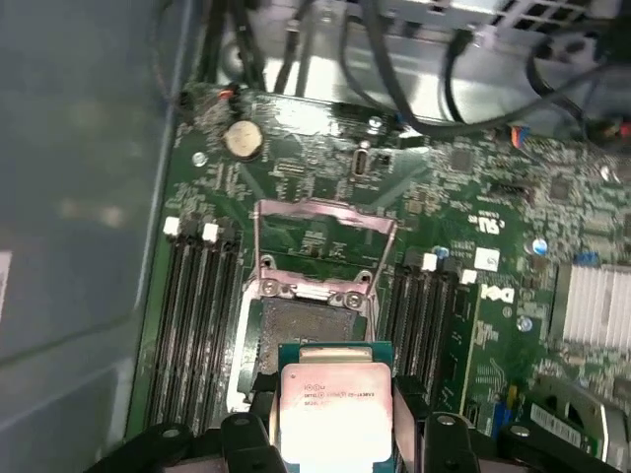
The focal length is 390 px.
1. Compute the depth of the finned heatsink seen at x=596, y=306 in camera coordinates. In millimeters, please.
The finned heatsink seen at x=596, y=306 sits about 212 mm away.
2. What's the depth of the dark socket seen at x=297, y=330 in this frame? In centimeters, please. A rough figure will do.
Maybe 22 cm.
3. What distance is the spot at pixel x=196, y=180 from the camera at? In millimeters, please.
Roughly 222 mm from the viewpoint.
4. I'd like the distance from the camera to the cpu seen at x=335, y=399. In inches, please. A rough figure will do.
Roughly 6 in from the viewpoint.
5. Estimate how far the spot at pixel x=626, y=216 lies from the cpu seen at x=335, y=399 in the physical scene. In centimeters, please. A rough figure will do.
They're about 20 cm apart.
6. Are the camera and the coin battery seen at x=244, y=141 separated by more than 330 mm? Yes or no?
no
